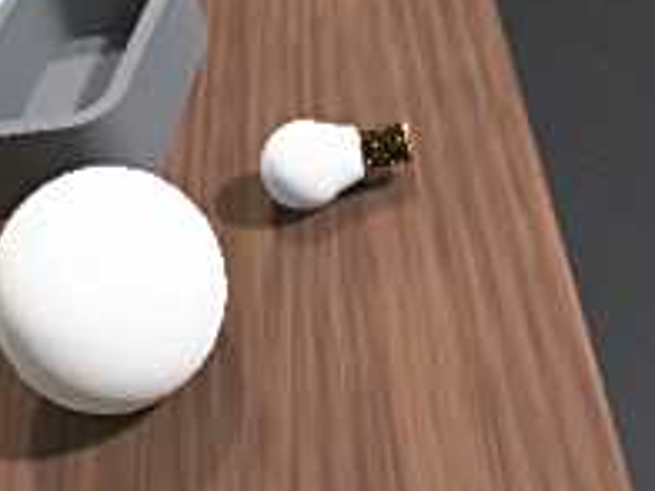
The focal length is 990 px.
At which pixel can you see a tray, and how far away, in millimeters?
(68, 68), 343 millimeters

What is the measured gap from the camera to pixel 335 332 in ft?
0.804

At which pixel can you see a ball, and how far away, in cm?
[105, 292], 20.3 cm

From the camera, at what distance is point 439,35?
31.8 cm

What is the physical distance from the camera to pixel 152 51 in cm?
29.2

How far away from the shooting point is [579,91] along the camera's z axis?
170.4 cm

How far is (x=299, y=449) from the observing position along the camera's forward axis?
0.225m

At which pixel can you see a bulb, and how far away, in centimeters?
(329, 158), 26.0 centimeters
